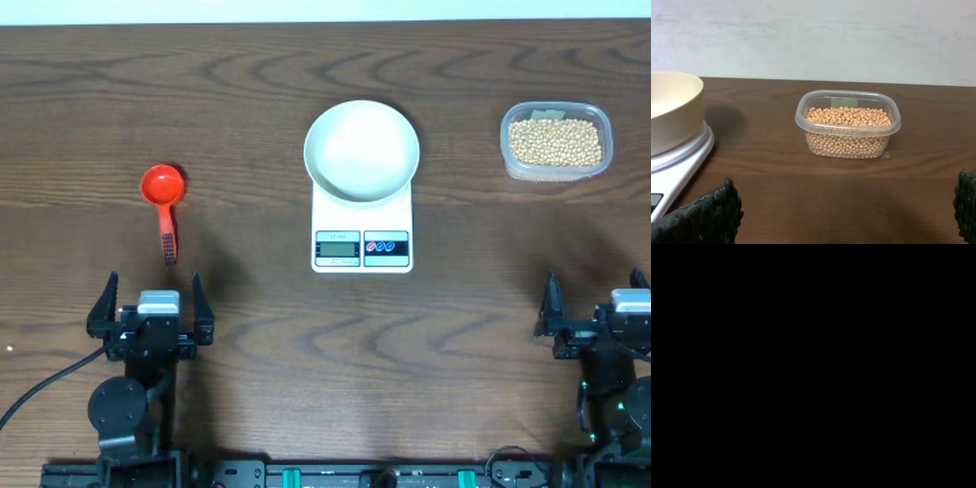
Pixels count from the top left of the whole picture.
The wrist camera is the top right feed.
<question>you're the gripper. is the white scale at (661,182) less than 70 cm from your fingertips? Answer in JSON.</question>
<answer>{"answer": true}</answer>
